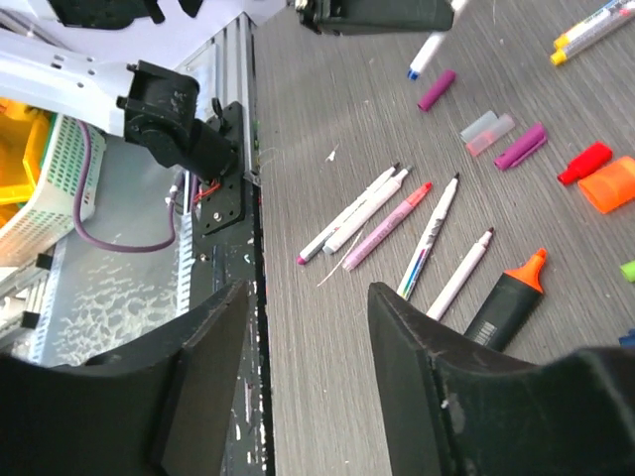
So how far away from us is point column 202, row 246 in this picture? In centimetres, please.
Around 48.5 cm.
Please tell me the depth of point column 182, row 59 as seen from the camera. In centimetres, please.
Around 71.3 cm.
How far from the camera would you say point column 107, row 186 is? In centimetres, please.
Around 71.3 cm.
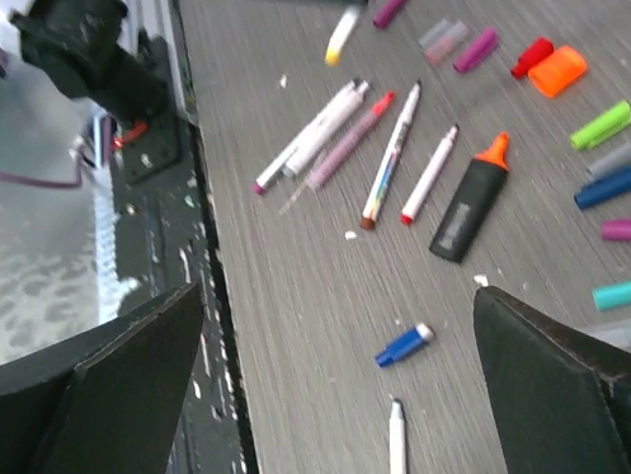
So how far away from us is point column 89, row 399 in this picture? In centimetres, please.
Around 8.7 cm.
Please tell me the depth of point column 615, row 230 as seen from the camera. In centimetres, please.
Around 28.9 cm.
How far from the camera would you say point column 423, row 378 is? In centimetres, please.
Around 31.8 cm.
